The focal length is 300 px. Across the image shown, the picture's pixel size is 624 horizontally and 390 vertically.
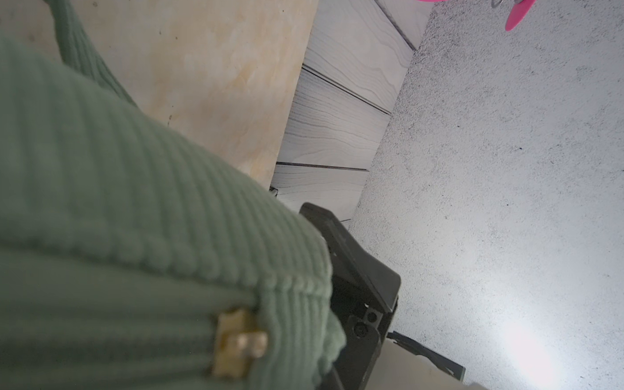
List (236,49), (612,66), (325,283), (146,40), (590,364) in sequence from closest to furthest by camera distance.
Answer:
(325,283) < (146,40) < (236,49) < (612,66) < (590,364)

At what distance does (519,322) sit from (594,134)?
405 mm

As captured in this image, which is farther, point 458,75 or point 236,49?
point 458,75

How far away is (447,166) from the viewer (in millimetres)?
705

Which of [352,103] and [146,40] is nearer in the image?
[146,40]

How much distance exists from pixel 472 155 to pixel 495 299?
12.52 inches

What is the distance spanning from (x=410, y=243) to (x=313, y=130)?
350 mm

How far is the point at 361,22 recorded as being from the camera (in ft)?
2.037

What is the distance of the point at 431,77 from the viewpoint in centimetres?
67.5

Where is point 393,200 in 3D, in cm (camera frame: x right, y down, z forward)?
(19.8, 1.3, 75.3)

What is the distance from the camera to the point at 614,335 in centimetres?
68.8

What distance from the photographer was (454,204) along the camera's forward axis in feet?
2.350

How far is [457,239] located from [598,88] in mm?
371

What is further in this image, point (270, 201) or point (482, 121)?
point (482, 121)

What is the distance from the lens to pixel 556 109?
2.039 feet

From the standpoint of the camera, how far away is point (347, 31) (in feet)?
2.040

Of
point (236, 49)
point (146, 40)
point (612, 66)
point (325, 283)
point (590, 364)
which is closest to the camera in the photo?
point (325, 283)

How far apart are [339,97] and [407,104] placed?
156mm

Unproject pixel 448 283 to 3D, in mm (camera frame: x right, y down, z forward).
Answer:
(323, 196, 758)

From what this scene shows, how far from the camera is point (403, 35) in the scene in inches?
26.16

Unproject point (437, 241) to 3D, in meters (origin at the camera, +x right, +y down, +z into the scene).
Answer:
(0.295, 0.101, 0.745)

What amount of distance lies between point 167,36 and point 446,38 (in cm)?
60.9

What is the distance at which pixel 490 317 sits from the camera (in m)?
0.749
